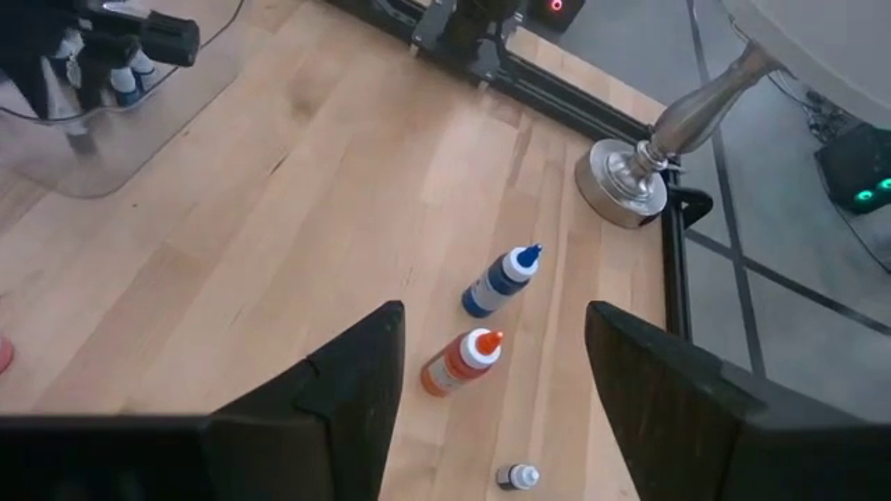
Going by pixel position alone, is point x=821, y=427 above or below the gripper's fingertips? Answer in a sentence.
Point x=821, y=427 appears below the gripper's fingertips in the picture.

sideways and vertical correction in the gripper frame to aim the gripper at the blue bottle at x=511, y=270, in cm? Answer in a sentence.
You'd move 4.6 cm to the right and 9.8 cm down.

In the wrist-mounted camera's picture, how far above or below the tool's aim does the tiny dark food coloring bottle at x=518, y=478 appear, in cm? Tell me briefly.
Should be 24.1 cm down.

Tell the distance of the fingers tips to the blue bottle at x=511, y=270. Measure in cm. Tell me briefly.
Close to 28.1 cm.

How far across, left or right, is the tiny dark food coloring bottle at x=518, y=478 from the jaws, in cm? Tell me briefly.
Something like 4.8 cm to the right.

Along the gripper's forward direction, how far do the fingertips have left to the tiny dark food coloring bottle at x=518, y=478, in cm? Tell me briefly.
17.5 cm or so.

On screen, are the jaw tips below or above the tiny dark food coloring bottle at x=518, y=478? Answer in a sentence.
In the 2D image, the jaw tips are above the tiny dark food coloring bottle at x=518, y=478.

